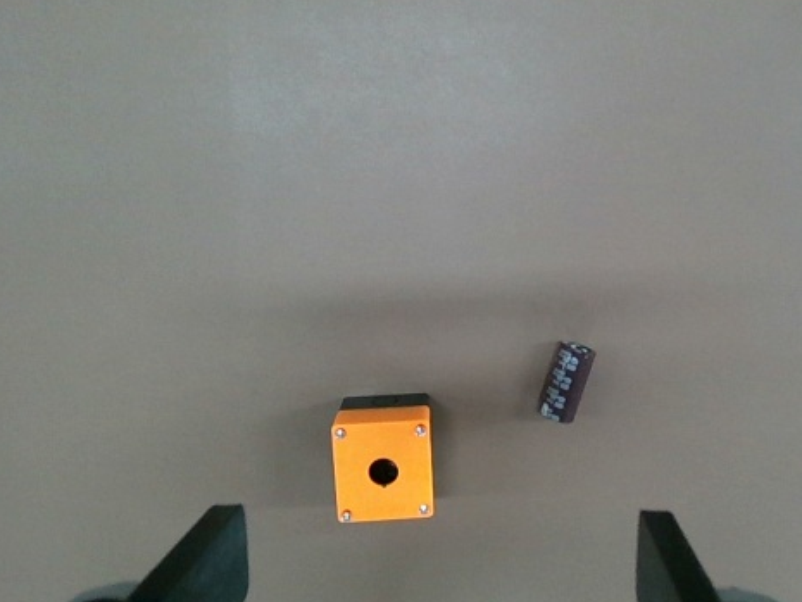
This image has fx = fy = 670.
Measured sideways from the fingers, the position of the block is 0.072 m to the right.
The cube lies roughly 0.364 m from the fingertips.
Looking down the gripper's axis, the fingertips are behind the block by 0.366 m.
